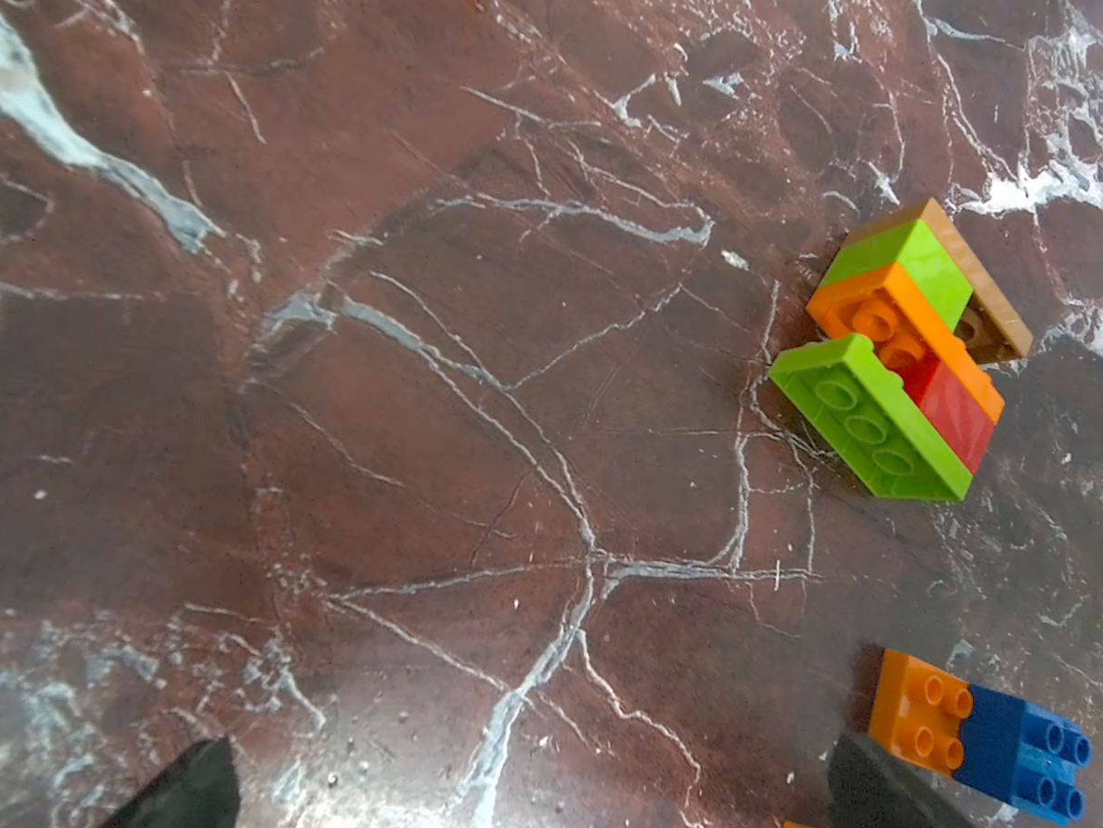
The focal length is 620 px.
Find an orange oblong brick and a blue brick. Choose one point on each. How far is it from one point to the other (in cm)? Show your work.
Orange oblong brick: pixel (876, 305), depth ~ 20.2 cm
Blue brick: pixel (1029, 751), depth ~ 20.3 cm
Difference across the image ~ 14.7 cm
Depth difference = 20.3 - 20.2 = 0.1 cm
Distance = sqrt(difference across the image**2 + depth difference**2) = sqrt(14.7**2 + 0.1**2) = 14.7 cm
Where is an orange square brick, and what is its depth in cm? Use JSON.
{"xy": [925, 698], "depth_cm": 20.7}
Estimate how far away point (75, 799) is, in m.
0.128
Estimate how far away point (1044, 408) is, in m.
0.267
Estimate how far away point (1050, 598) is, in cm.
26.0
